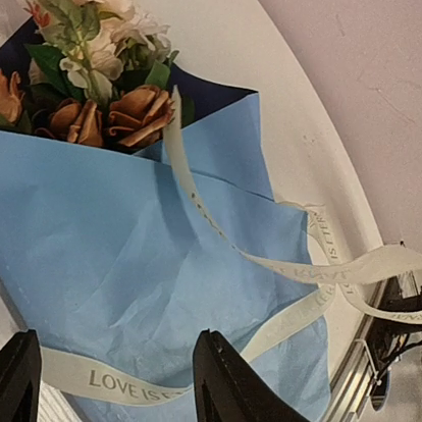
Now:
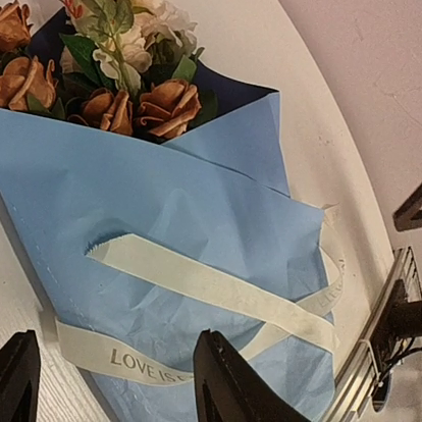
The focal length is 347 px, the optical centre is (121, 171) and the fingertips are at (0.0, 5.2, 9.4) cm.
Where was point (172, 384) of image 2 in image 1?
[157, 403]
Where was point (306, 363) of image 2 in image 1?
[299, 370]
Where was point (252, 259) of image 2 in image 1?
[236, 268]
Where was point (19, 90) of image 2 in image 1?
out of view
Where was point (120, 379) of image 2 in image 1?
[101, 401]
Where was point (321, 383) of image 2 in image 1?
[316, 390]
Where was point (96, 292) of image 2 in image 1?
[71, 311]
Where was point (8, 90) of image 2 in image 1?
out of view
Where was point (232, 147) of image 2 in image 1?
[209, 152]
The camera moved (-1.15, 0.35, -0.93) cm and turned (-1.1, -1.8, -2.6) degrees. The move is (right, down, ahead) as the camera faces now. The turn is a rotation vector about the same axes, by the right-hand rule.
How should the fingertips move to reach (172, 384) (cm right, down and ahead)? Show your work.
In image 1: (157, 403)
Lens distortion: too large to triangulate
Depth ~ 19.9 cm
Right of the camera ~ 3.4 cm
Down from the camera ~ 14.2 cm
From the fingertips = (right, down, depth) - fingertips = (3.4, 14.2, 19.9) - (0.0, 5.2, 9.4) = (3.4, 9.0, 10.5) cm
Would closing now pinch that exact spot? no
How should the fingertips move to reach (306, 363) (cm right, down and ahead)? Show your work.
In image 1: (299, 370)
Lens distortion: too large to triangulate
Depth ~ 24.5 cm
Right of the camera ~ 16.3 cm
Down from the camera ~ 17.0 cm
From the fingertips = (right, down, depth) - fingertips = (16.3, 17.0, 24.5) - (0.0, 5.2, 9.4) = (16.3, 11.8, 15.1) cm
Would closing now pinch that exact spot? no
